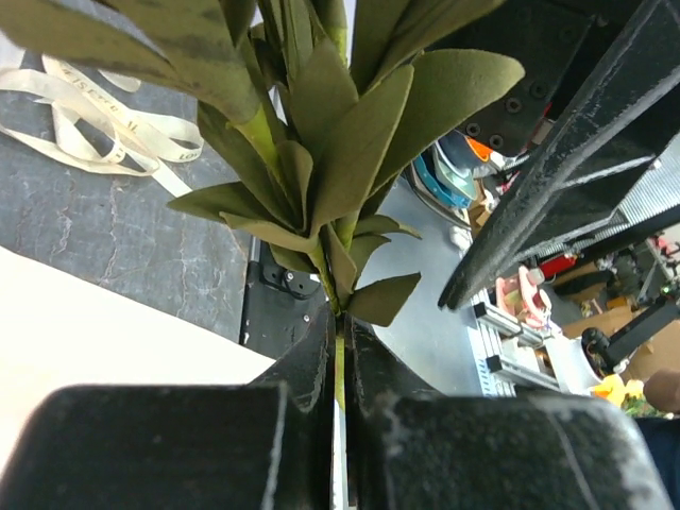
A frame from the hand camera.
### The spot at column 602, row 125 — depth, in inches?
It's 3.7 inches away.

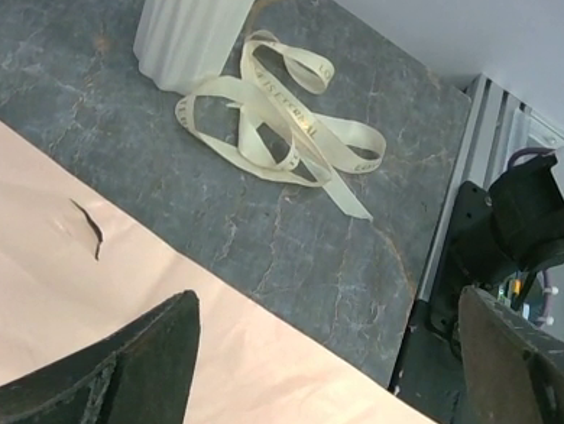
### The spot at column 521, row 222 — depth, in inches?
It's 18.3 inches away.

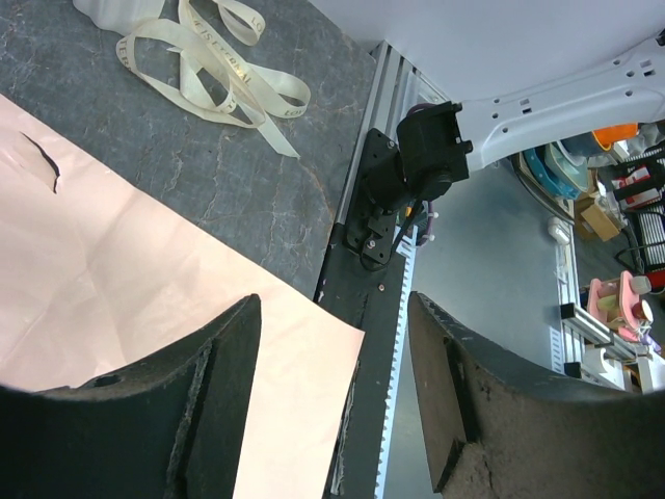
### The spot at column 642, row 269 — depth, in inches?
It's 130.7 inches away.

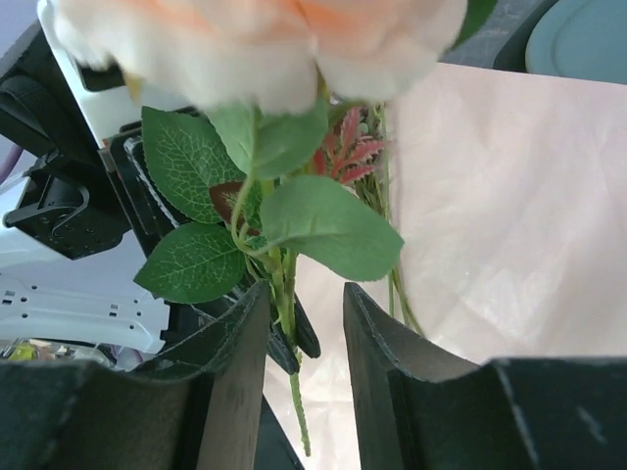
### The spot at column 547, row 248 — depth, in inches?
It's 16.2 inches away.

